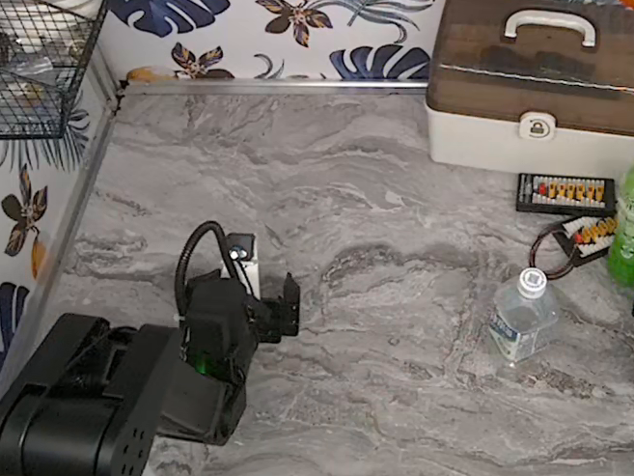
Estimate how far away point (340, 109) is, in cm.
121.0
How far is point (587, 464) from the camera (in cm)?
85.4
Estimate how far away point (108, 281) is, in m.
1.009
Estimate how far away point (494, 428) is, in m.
0.875
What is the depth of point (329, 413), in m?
0.887
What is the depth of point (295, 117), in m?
1.205
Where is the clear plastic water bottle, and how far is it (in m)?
(519, 323), 0.820 m
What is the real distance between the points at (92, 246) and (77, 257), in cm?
2.5
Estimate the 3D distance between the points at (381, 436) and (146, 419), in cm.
42.1
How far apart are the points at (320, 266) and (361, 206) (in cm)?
11.8
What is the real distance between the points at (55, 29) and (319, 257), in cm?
44.7
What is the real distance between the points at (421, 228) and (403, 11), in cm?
36.0
